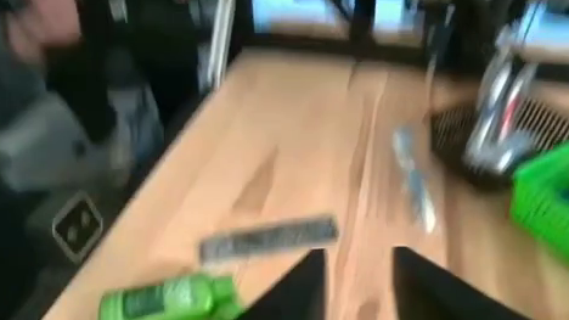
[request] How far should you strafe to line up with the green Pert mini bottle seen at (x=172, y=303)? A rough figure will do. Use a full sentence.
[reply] With respect to the gripper tips, the lateral displacement of the green Pert mini bottle seen at (x=172, y=303) is 13 centimeters left.
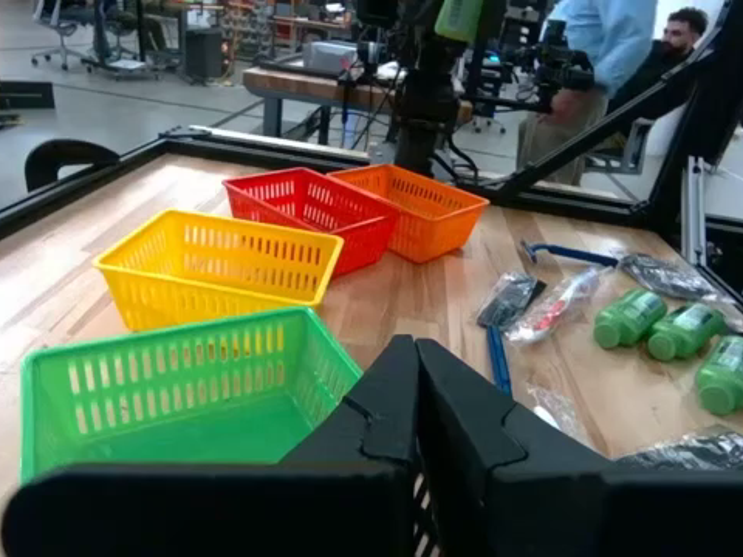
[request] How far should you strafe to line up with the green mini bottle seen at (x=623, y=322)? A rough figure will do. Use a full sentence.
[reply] With respect to the gripper tips, the lateral displacement of the green mini bottle seen at (x=623, y=322) is 23 centimeters right.
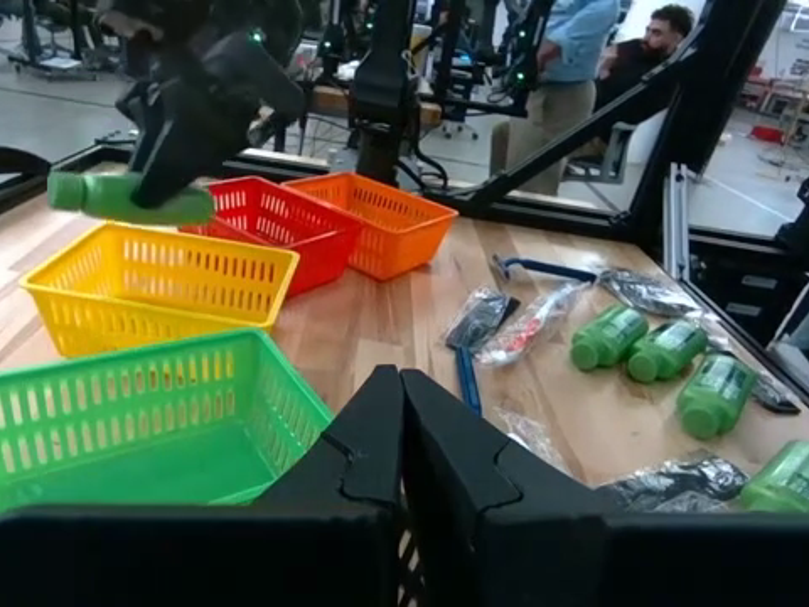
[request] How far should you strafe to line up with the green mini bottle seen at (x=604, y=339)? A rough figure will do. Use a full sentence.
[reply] With respect to the gripper tips, the lateral displacement of the green mini bottle seen at (x=604, y=339) is 21 centimeters right.
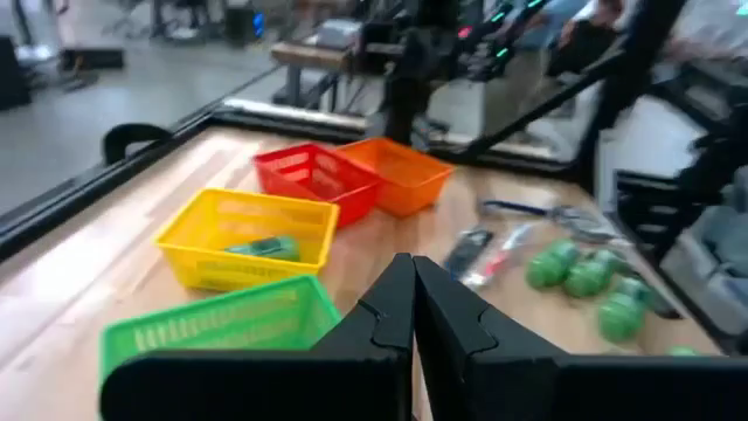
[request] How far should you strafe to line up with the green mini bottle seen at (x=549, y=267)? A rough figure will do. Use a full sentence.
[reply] With respect to the gripper tips, the lateral displacement of the green mini bottle seen at (x=549, y=267) is 21 centimeters right.
